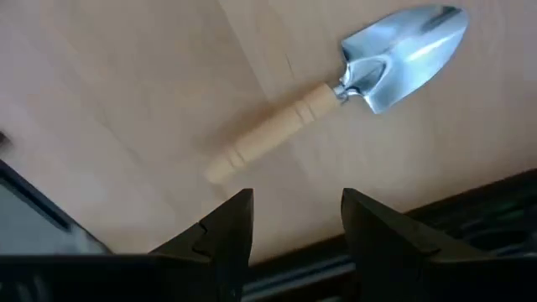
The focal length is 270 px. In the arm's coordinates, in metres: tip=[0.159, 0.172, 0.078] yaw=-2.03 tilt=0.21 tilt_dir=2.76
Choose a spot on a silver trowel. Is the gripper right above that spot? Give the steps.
Silver trowel: pixel (352, 80)
Going straight down, the gripper lands at: (285, 125)
Gap right in the picture ≈ 0.039 m
Gap up in the picture ≈ 0.025 m
Picture right, in the arm's axes = (cos(yaw), sin(yaw)) = (cos(-2.03), sin(-2.03)) = (-0.443, -0.896)
Picture up, in the arm's axes = (-sin(yaw), cos(yaw)) = (0.896, -0.443)
Move = gap right × picture right + gap up × picture up = 0.039 × (-0.443, -0.896) + 0.025 × (0.896, -0.443) = (0.005, -0.046) m
New position = tip + move = (0.159, 0.172) + (0.005, -0.046) = (0.164, 0.126) m
Length of the move = √(0.005² + (-0.046)²) = 0.046 m
Lined up (within 0.02 m)? 0.046 ≥ 0.02, so no
